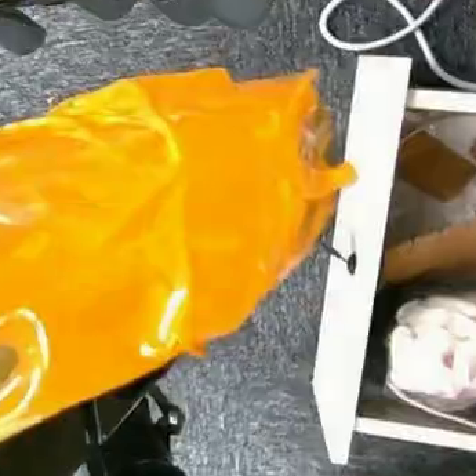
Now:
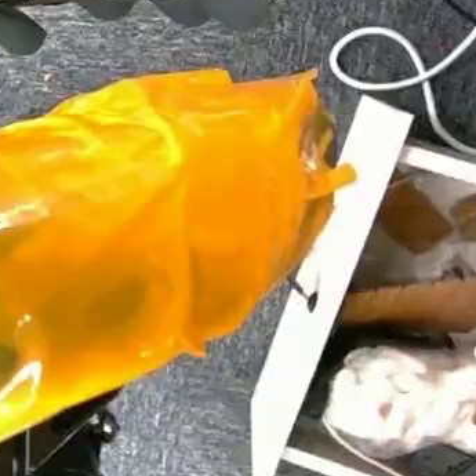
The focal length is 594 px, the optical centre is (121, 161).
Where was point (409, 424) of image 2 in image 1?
[475, 370]
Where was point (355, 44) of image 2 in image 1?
[341, 9]
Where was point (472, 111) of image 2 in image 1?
[469, 49]
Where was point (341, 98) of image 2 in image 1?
[338, 64]
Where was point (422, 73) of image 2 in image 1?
[412, 23]
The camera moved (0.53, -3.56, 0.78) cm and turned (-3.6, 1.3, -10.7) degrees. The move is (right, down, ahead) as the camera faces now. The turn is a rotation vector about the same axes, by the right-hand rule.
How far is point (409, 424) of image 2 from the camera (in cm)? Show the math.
In image 1: (475, 370)
Lens distortion: too large to triangulate
Depth: about 58.1 cm
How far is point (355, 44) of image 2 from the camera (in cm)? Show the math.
In image 1: (341, 9)
Lens distortion: small
Corrected for the turn = (341, 9) rotated by (3.6, -1.3, 10.7) degrees = (357, 13)
Parallax in y = 13 - 44 = -31 px
Pixels from centre = 13 - 161 = -148 px
Depth = (focal length * move down - pixels from centre * move ahead) / parallax = (594 * (-3.56) - (-148) * 0.78) / (-31) = (-2114.64 - (-115.44)) / (-31) = -1999.2 / (-31) = 64.5 cm
